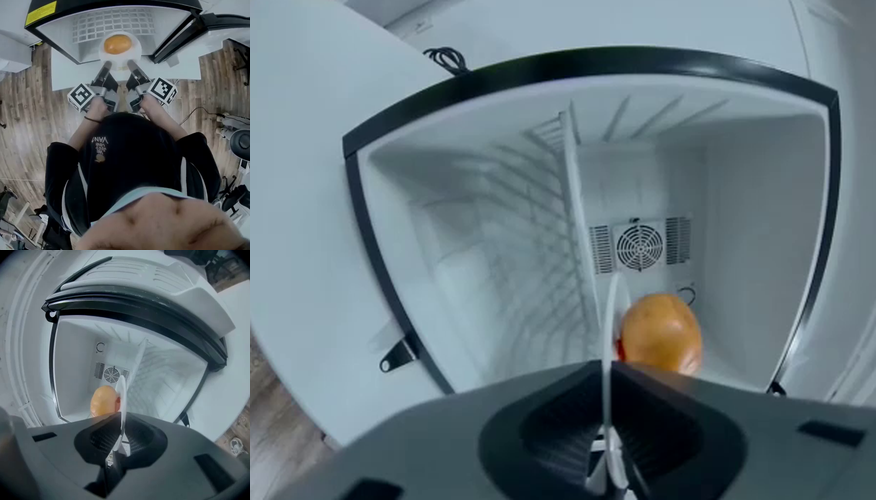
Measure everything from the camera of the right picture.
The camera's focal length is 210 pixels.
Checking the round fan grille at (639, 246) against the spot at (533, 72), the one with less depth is the spot at (533, 72).
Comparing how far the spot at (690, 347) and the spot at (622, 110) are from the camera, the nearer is the spot at (690, 347).
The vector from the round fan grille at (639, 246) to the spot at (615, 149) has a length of 16 centimetres.
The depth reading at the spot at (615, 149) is 31 centimetres.
